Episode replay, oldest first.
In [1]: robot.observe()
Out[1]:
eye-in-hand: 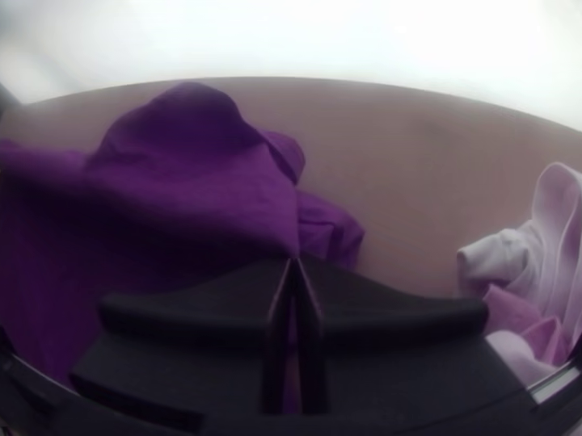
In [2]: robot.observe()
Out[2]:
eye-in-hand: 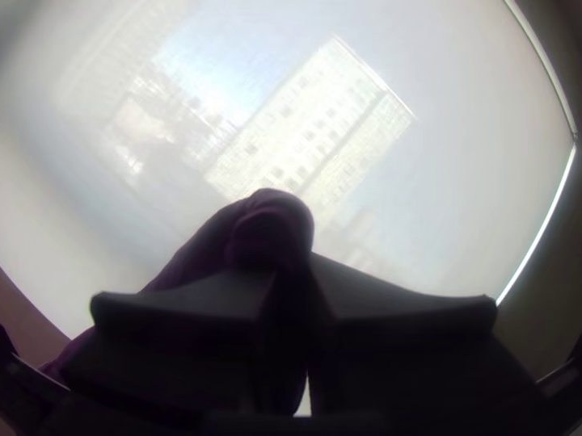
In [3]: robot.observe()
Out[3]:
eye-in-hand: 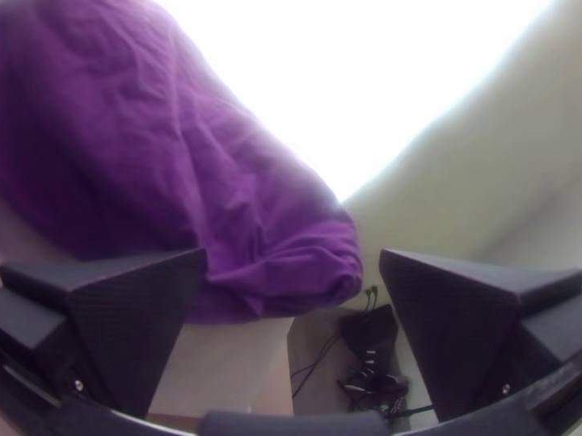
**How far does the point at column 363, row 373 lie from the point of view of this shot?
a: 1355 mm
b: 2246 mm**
a

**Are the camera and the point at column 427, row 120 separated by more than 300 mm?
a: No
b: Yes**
b

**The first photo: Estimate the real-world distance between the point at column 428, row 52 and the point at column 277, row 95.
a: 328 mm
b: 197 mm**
b

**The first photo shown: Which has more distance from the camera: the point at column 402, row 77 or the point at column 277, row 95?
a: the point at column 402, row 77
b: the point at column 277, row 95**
a

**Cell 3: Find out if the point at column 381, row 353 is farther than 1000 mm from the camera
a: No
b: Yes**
b

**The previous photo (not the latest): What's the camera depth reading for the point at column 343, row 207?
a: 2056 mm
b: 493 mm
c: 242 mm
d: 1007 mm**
b

